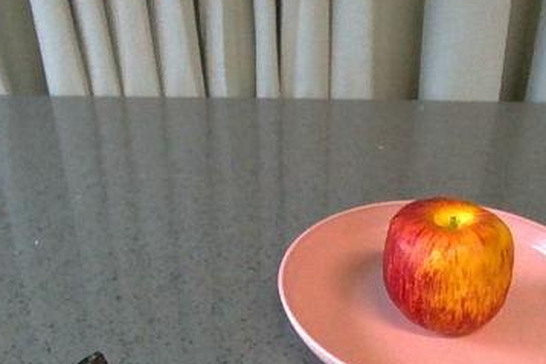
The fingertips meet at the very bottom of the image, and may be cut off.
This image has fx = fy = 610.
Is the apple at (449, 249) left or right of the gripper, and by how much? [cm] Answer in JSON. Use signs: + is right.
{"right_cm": 6.5}
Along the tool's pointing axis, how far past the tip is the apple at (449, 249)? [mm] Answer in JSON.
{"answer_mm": 183}
